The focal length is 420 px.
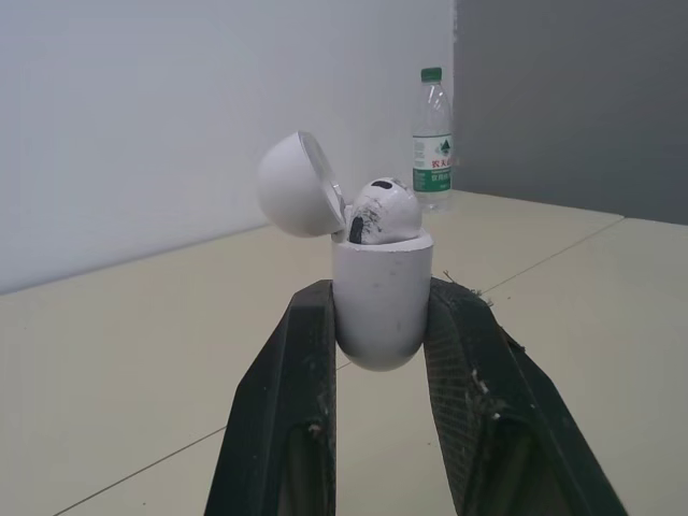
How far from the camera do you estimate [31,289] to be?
1.720 feet

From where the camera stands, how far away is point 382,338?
3.25 inches

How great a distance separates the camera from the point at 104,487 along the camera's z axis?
0.234m

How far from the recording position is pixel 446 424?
7.4 cm

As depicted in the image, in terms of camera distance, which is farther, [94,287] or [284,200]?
[94,287]

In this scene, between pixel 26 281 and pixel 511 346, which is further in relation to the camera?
pixel 26 281

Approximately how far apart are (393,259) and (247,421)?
0.121ft

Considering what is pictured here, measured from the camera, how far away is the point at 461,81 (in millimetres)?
883

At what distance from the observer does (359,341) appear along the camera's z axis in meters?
0.084

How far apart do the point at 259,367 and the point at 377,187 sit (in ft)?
0.131

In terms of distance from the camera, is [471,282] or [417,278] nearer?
[417,278]

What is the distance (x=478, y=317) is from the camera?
74 mm

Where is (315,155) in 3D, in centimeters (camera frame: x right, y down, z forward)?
(-0.6, -1.9, 8.0)

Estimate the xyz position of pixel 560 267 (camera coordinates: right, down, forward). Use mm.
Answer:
(243, 10, 473)

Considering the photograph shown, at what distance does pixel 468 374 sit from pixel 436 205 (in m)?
0.672

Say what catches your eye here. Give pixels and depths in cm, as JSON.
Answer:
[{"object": "seated bud", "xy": [383, 211], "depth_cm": 8.0}]

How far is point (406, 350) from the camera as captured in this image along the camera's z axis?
0.085m
